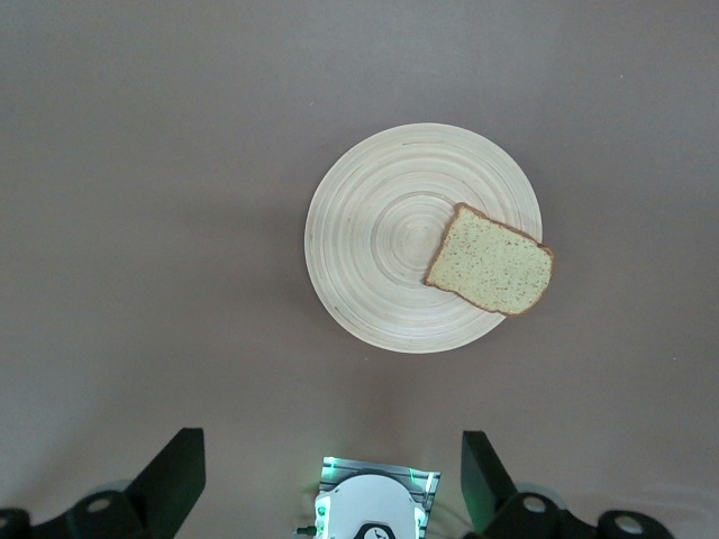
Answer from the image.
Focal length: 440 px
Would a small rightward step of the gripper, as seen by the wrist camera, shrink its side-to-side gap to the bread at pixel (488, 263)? Yes.
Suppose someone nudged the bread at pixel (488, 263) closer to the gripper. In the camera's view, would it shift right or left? Left.
